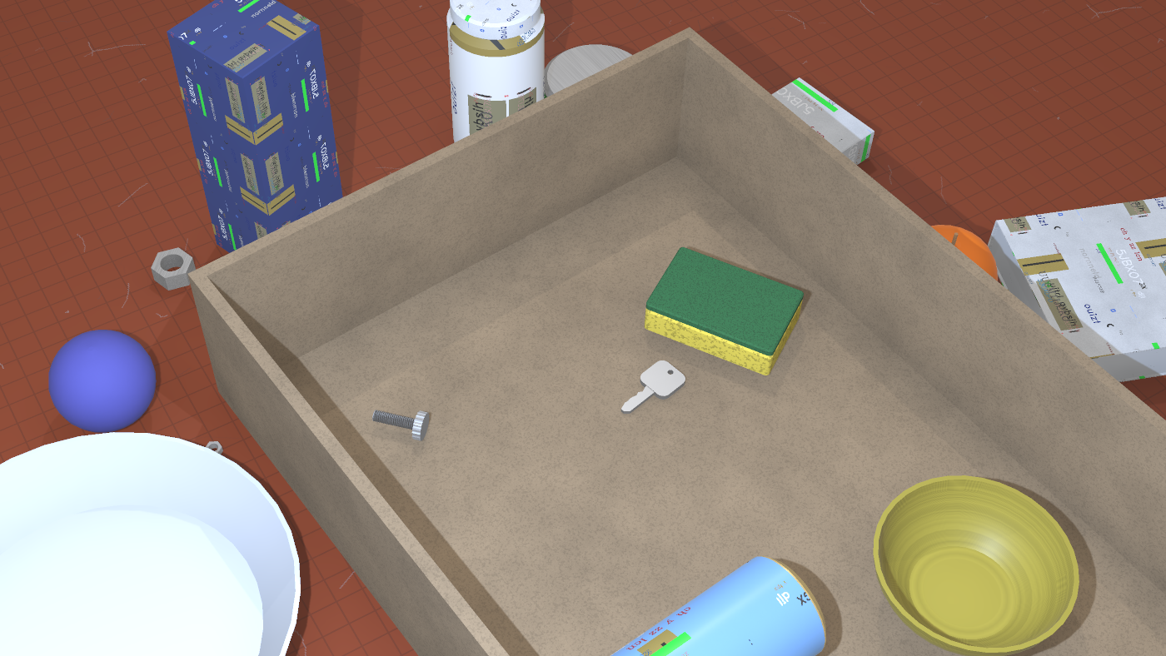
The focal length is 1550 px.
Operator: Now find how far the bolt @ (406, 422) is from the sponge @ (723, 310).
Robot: 9.0 in
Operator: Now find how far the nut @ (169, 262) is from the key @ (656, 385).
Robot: 14.2 in
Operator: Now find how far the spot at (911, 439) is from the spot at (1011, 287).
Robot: 6.3 in
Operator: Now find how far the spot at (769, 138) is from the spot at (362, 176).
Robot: 12.3 in
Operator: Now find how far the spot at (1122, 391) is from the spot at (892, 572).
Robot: 6.8 in
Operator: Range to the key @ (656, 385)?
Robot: Roughly 41.2 in from the viewpoint.
